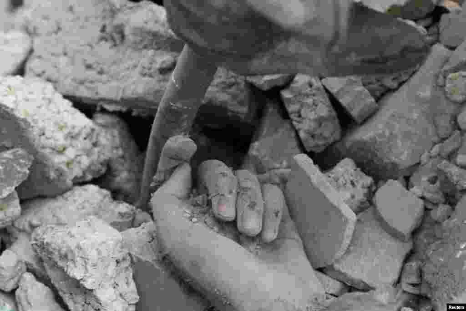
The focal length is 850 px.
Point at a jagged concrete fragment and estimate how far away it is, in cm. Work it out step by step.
Pixel: (398, 125)
Edges: (361, 167), (450, 52)
Span in the image = √((450 − 361)² + (167 − 52)²) = 145 px
True span ≈ 11.3 cm
Depth = focal length × true span ÷ span in the image = 850 × 11.3 ÷ 145 = 66.2 cm
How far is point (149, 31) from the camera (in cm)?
73.3
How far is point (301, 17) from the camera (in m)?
0.472
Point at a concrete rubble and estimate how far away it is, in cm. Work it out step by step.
Pixel: (311, 113)
Edges: (295, 76), (326, 147)
Span in the image = √((326 − 295)² + (147 − 76)²) = 77 px
True span ≈ 6.2 cm
Depth = focal length × true span ÷ span in the image = 850 × 6.2 ÷ 77 = 68.4 cm
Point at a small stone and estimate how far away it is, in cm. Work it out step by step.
Pixel: (319, 214)
Edges: (297, 155), (334, 260)
Span in the image = √((334 − 297)² + (260 − 155)²) = 111 px
True span ≈ 8.0 cm
Depth = focal length × true span ÷ span in the image = 850 × 8.0 ÷ 111 = 61.3 cm
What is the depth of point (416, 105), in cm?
66.1
